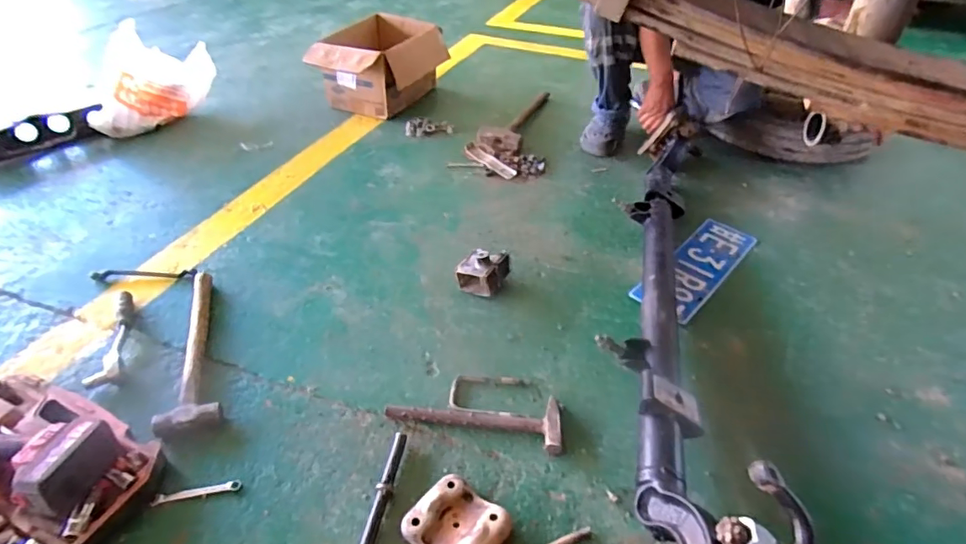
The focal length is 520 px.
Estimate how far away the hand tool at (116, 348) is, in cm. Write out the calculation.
Edges: (130, 292), (89, 387)
Real size across the line of sight ≈ 20.6 cm
Apparent size = √((130 - 89)² + (387 - 292)²) = 103 px
Depth = focal length × real size / apparent size = 520 × 20.6 / 103 = 104.0 cm
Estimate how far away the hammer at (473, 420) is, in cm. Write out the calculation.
Edges: (385, 416), (559, 406)
Real size across the line of sight ≈ 31.2 cm
Apparent size = √((559 - 385)² + (416 - 406)²) = 174 px
Depth = focal length × real size / apparent size = 520 × 31.2 / 174 = 93.2 cm
